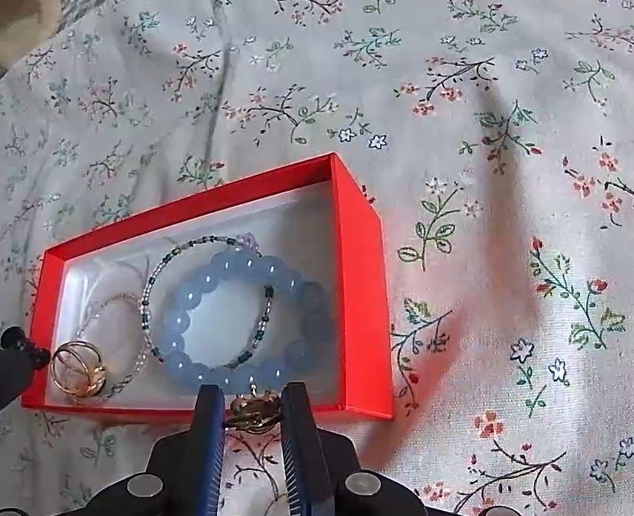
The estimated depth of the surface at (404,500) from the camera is 7.5 cm.
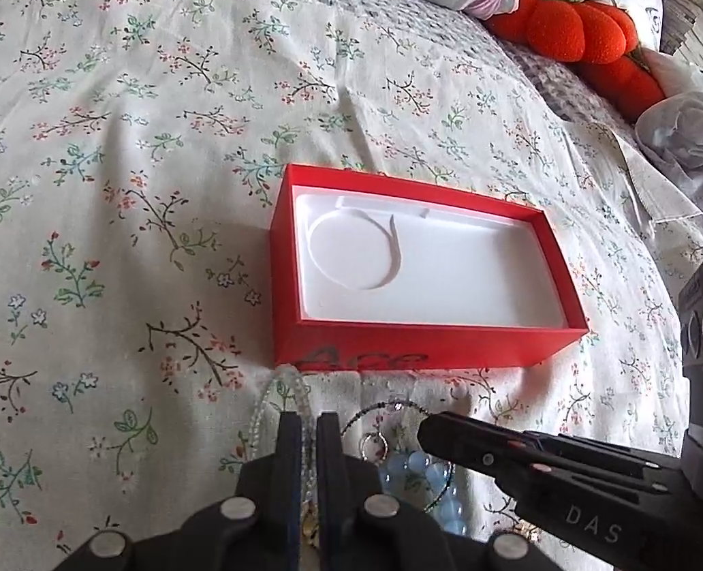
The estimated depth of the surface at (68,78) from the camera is 27.6 cm.
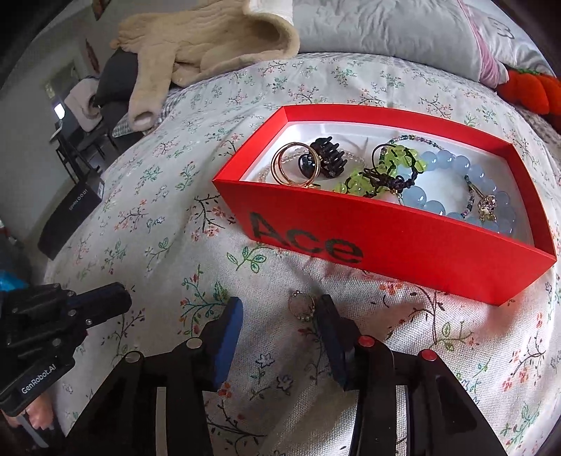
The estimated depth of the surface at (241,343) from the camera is 11.3 cm.
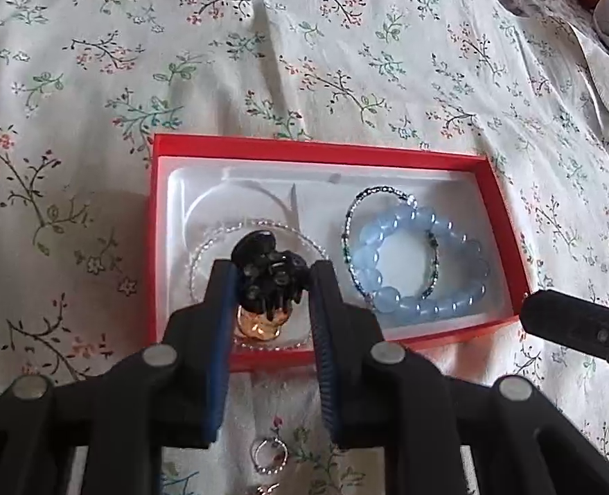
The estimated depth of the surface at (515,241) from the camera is 20.3 cm.
